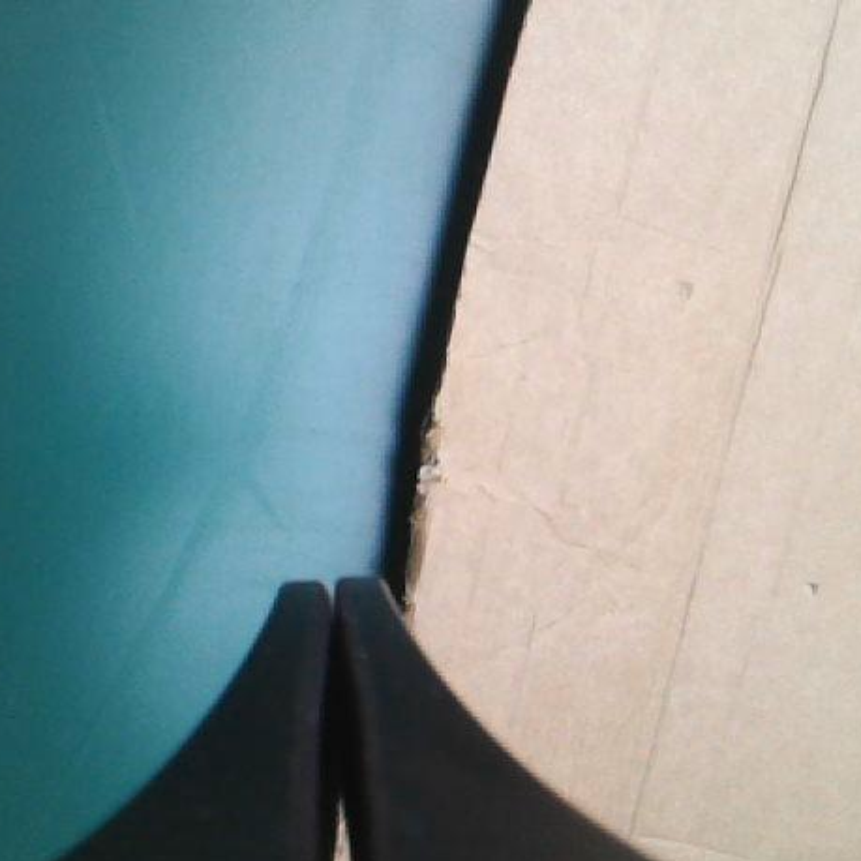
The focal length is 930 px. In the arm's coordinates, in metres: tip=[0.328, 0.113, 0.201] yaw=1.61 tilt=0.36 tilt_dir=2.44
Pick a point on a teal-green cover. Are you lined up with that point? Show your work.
Teal-green cover: at (14, 376)
Where the gripper would land: (209, 483)
Offset right in the image ~ -0.046 m
Offset up in the image ~ 0.030 m
Image right, in the arm's axes = (cos(yaw), sin(yaw)) = (cos(1.61), sin(1.61)) = (-0.039, 0.999)
Image up, in the arm's axes = (-sin(yaw), cos(yaw)) = (-0.999, -0.039)
Move = offset right * image right + offset up * image up = -0.046 * (-0.039, 0.999) + 0.030 * (-0.999, -0.039) = (-0.028, -0.047) m
Goal = tip + move = (0.328, 0.113) + (-0.028, -0.047) = (0.300, 0.066) m
Distance to move = sqrt((-0.028)**2 + (-0.047)**2) = 0.055 m
Lined up (within 0.02 m)? 0.055 >= 0.02, so no
